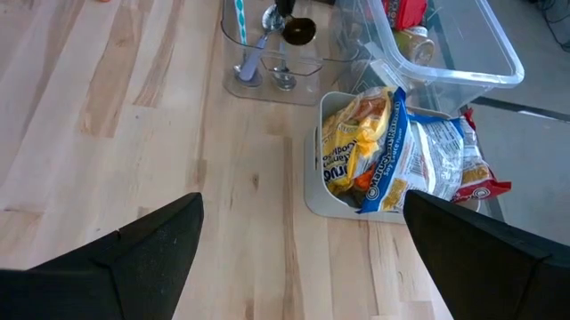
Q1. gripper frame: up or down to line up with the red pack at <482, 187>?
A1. down

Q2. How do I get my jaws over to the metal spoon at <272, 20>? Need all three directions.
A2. left by 3.0 centimeters, up by 10.0 centimeters, forward by 42.4 centimeters

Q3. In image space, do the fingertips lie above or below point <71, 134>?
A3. below

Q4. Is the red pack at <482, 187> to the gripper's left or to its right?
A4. right

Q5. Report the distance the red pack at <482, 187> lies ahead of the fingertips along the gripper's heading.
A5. 18.9 centimeters

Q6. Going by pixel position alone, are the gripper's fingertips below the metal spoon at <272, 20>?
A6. yes

